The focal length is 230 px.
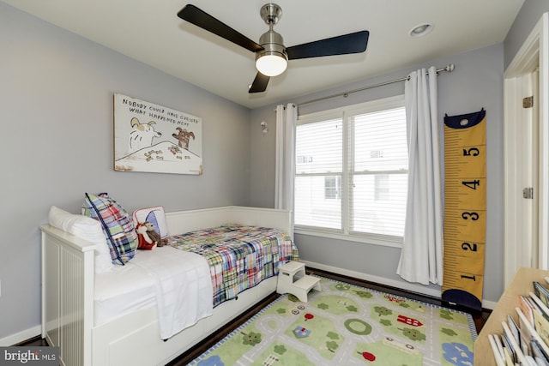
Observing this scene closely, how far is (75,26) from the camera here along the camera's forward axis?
1922 millimetres

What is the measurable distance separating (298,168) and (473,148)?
1985mm

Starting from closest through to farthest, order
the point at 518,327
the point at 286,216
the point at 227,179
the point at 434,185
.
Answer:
1. the point at 518,327
2. the point at 434,185
3. the point at 286,216
4. the point at 227,179

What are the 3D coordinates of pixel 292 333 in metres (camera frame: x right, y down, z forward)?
(0.14, 1.19, 1.84)

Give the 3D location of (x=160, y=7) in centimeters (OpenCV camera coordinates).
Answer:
(-83, -129, 171)

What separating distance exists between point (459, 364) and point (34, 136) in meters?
3.45

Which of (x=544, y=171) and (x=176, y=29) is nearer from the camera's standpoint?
(x=544, y=171)

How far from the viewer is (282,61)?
150 centimetres

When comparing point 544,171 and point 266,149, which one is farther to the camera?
point 266,149

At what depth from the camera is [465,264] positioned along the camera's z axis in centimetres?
226

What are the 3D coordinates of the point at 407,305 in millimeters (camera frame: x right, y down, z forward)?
(1293, 1196, 2281)

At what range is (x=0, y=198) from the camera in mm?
1666

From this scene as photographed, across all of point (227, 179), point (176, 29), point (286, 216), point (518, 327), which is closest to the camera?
point (518, 327)

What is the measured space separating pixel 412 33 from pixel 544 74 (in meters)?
1.03

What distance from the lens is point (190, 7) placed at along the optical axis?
120 centimetres

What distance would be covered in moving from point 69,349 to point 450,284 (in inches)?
122

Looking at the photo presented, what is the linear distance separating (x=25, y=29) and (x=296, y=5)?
205 cm

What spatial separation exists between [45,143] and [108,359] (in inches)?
66.1

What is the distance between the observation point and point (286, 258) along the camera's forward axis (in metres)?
2.78

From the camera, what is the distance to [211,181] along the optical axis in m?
3.28

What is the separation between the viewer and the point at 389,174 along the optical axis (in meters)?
2.73

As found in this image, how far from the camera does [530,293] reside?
1156 mm

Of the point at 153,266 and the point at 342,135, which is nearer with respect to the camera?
the point at 153,266
